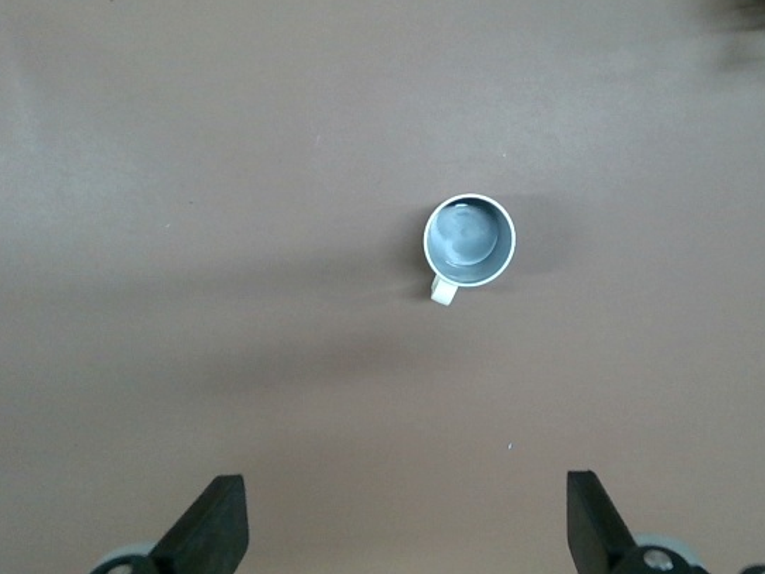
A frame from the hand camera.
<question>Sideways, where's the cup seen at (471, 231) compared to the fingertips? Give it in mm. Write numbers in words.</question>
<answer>forty-three millimetres to the right</answer>
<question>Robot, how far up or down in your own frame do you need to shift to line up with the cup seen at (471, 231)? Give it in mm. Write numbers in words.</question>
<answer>sixty-five millimetres up</answer>
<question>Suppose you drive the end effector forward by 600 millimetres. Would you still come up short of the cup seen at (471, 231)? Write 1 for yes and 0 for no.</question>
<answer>0</answer>
